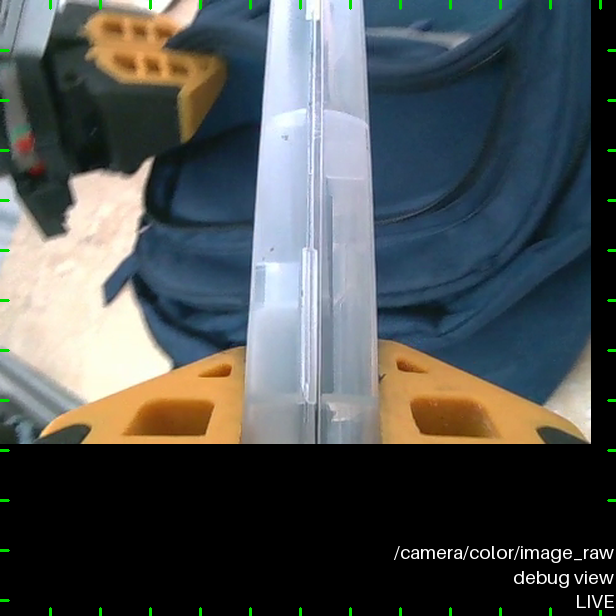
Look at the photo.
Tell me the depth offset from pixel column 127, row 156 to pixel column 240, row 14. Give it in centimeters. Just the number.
11.5
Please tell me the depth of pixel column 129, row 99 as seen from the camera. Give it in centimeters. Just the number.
19.9
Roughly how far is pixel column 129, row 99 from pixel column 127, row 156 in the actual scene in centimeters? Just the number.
3.3
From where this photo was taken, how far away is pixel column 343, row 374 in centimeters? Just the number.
6.3
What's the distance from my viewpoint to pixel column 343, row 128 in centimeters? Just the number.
7.8
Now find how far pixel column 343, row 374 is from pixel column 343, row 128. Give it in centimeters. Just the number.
3.8
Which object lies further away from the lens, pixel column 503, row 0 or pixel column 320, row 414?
pixel column 503, row 0
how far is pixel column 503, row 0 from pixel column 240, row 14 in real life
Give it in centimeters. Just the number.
19.2
